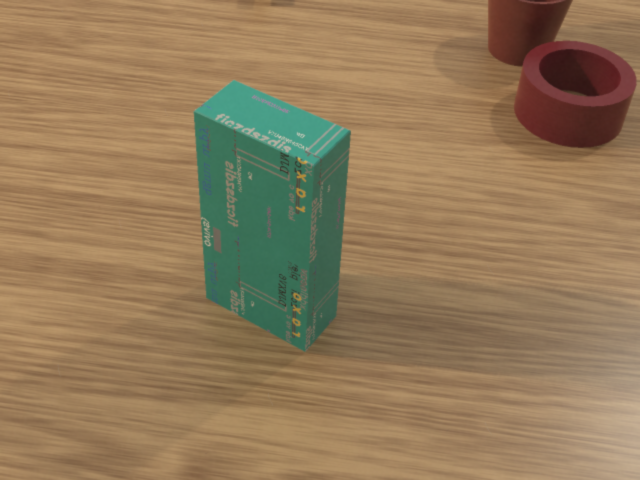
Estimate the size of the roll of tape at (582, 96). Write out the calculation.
Real span ≈ 10.2 cm
Edges: (520, 76), (627, 111)
Span in pixels = √((627 − 520)² + (111 − 76)²) = 113 px
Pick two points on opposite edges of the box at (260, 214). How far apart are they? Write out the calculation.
Real span ≈ 10.1 cm
Edges: (200, 210), (343, 221)
Span in pixels = √((343 − 200)² + (221 − 210)²) = 143 px
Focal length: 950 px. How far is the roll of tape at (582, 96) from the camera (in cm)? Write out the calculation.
Distance = focal length × real span / span in pixels = 950 × 10.2 / 113 = 85.8 cm
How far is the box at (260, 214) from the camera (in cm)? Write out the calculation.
Distance = focal length × real span / span in pixels = 950 × 10.1 / 143 = 67.1 cm
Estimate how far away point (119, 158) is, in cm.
84.8
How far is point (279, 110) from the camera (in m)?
0.611
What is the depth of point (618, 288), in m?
0.760
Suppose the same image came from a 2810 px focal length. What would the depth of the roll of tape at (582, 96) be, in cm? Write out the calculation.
Distance = focal length × real span / span in pixels = 2810 × 10.2 / 113 = 253.6 cm
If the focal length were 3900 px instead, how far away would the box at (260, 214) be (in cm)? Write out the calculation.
Distance = focal length × real span / span in pixels = 3900 × 10.1 / 143 = 275.5 cm
